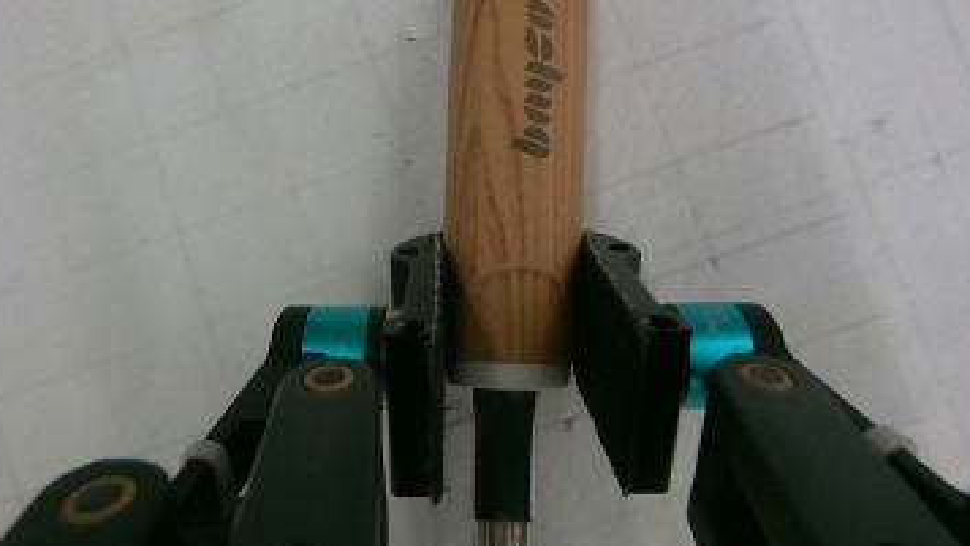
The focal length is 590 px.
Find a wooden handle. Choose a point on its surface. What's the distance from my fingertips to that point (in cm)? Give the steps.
Where the fingertips would meet: pixel (494, 294), depth ~ 11.2 cm
Wooden handle: pixel (514, 213), depth ~ 8.0 cm
Forward = object depth - fingertip depth = 8.0 - 11.2 = -3.2 cm
Right of the fingertips ~ 0.0 cm
Down from the fingertips ~ -1.3 cm
Straight-line distance = sqrt(forward**2 + right**2 + down**2) = sqrt((-3.2)**2 + 0.0**2 + (-1.3)**2) = 3.5 cm
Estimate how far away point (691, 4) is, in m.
0.112
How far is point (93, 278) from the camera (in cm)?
11.8
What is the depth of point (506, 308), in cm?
7.8
